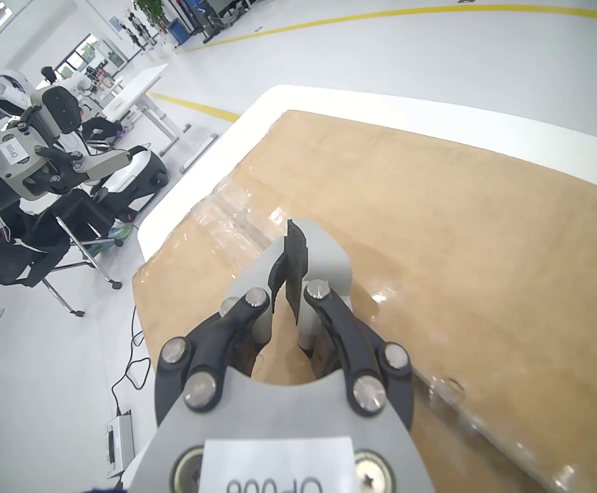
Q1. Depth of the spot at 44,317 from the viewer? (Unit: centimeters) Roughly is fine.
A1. Roughly 211 centimeters.

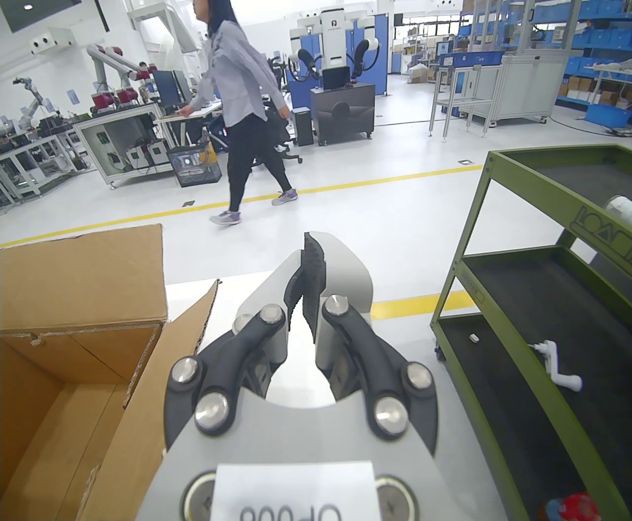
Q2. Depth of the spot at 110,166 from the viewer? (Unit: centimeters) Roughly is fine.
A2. Roughly 313 centimeters.

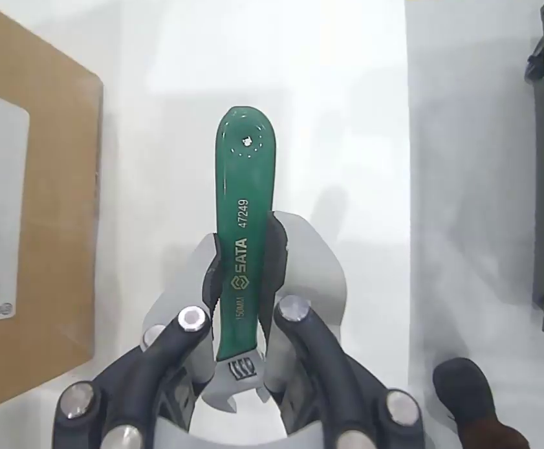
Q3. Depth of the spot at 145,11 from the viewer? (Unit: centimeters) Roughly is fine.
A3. Roughly 24 centimeters.

